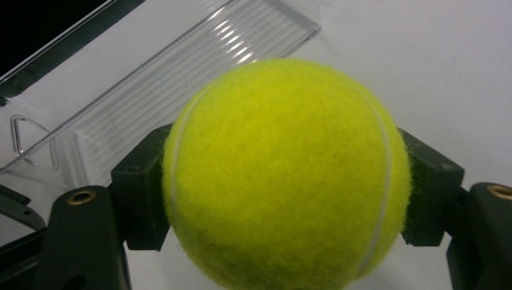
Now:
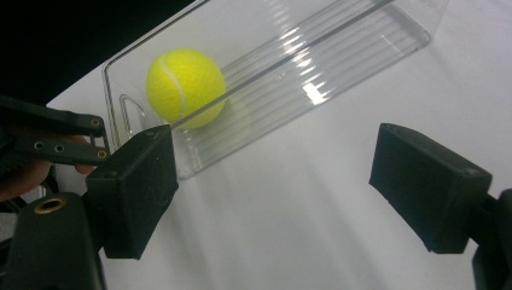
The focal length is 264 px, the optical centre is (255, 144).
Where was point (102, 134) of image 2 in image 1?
moved
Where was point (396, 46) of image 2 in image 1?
[291, 38]
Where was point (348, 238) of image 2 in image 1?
hidden
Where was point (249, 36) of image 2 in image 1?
[160, 49]
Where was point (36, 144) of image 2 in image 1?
out of view
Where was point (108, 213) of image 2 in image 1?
on the gripper
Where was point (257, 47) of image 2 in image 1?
[168, 57]
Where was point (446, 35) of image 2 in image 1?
[332, 23]
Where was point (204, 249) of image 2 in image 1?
hidden
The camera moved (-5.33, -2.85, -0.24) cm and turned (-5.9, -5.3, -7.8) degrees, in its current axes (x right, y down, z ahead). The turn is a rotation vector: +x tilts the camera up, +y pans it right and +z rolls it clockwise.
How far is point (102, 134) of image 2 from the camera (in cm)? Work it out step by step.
Same point in image 1: it moved, so can't triangulate
Estimated depth ≈ 18.1 cm
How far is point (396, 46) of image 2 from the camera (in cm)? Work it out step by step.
Same point in image 1: (291, 38)
Lens distortion: small
Corrected for the turn = (291, 38) rotated by (5.9, 5.3, 7.8) degrees = (336, 11)
Disparity in x = 336 - 396 = -60 px
Pixels from centre = 336 - 255 = 81 px
Depth = (focal length × move right - pixels from centre × move ahead) / disparity = (264 × (-5.33) - 81 × (-0.24)) / (-60) = (-1407.12 - (-19.44)) / (-60) = -1387.68 / (-60) = 23.1 cm
